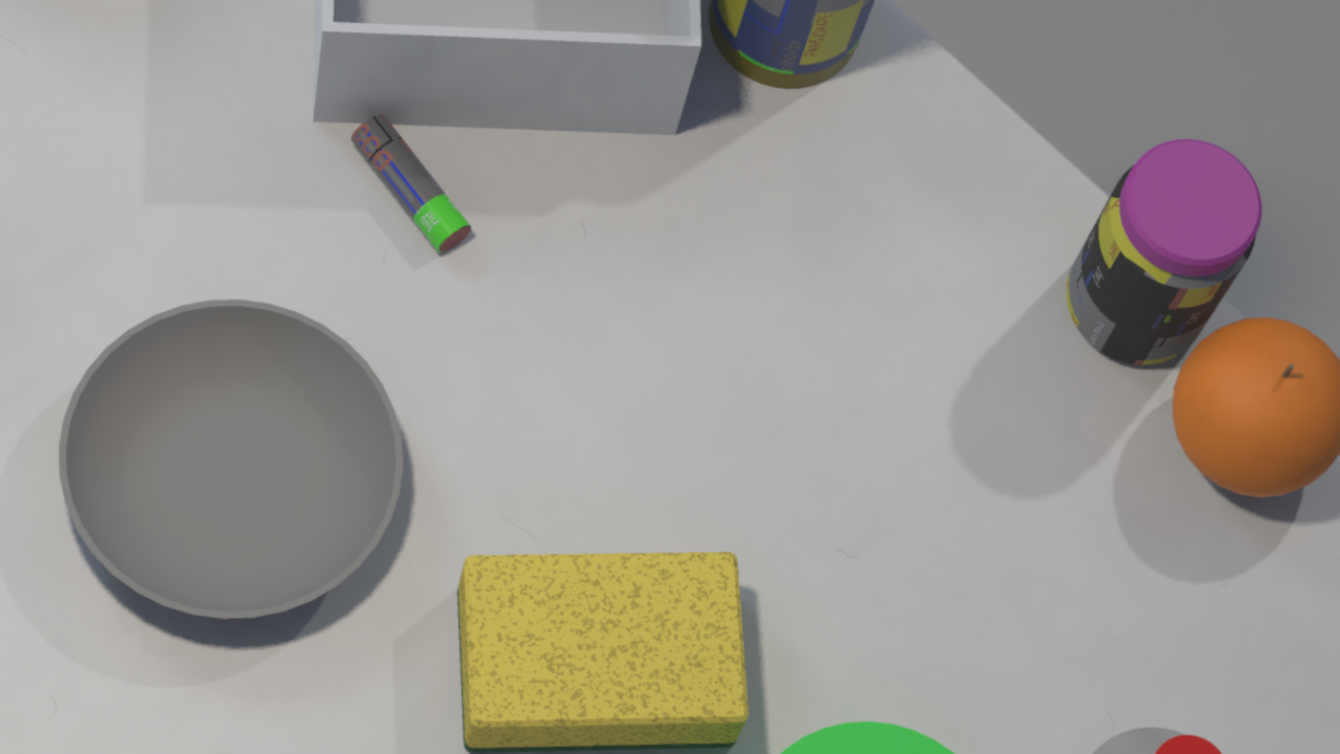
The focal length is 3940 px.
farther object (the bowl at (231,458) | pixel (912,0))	pixel (912,0)
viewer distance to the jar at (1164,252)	1.64 m
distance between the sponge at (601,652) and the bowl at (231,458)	0.18 m
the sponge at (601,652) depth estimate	1.61 m
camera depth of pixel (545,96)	1.71 m
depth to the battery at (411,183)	1.71 m
